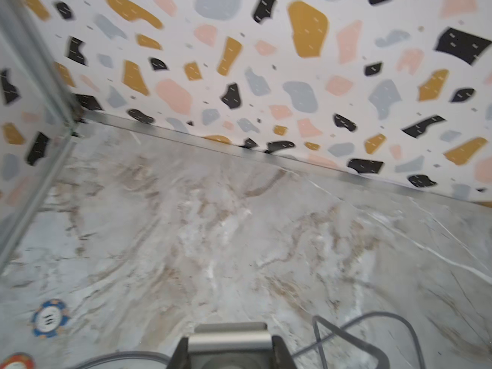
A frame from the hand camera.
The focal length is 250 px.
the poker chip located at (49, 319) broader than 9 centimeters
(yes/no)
no
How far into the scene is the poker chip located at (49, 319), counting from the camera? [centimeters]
The camera is 30.7 centimeters from the poker chip located at (49, 319).
